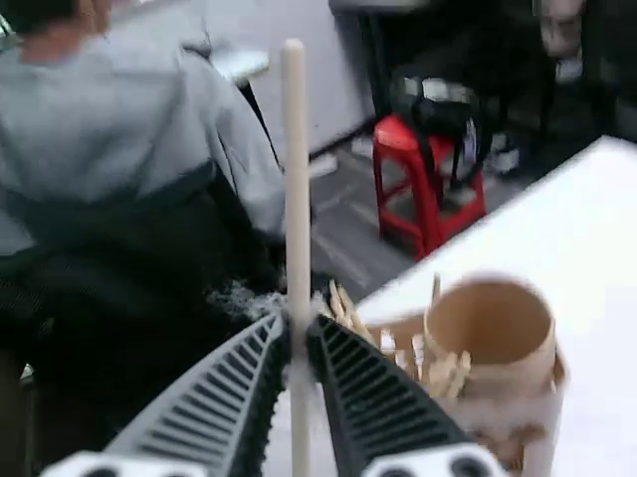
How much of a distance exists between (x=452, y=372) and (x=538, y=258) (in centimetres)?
26.2

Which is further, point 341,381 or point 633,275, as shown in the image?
point 633,275

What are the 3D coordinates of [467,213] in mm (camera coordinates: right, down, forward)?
(524, -65, 1494)

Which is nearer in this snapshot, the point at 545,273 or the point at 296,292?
the point at 296,292

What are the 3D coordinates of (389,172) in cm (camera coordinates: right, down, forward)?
(32.9, -24.4, 182.7)

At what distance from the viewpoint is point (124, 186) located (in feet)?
1.97

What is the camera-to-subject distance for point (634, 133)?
1.53 metres

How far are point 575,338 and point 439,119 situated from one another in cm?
99.9

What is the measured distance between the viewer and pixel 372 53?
6.691 feet

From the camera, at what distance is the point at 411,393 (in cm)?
9.8

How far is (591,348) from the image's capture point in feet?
1.28

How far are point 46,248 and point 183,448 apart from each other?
600 millimetres

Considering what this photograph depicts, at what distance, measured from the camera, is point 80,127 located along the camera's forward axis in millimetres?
560

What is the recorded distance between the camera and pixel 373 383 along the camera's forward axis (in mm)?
103

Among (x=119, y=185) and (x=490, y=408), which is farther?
(x=119, y=185)

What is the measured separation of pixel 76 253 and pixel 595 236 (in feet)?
2.03

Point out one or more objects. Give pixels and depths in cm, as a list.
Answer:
- paper cup [493,327]: 31.3 cm

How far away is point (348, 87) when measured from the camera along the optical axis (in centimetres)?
224.0
